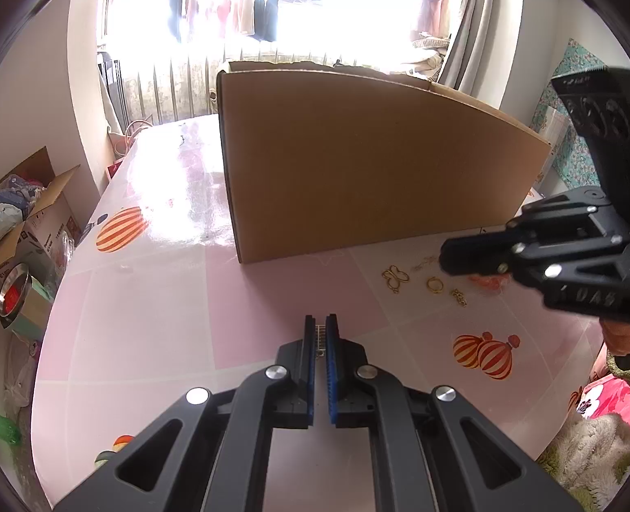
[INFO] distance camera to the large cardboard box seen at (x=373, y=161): 127 millimeters.
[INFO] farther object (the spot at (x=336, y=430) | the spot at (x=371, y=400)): The spot at (x=336, y=430).
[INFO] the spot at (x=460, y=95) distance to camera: 252 millimeters.
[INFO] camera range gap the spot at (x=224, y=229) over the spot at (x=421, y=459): 144 millimeters.
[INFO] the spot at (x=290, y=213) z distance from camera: 140 millimeters.
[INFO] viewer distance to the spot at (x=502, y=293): 162 millimeters.
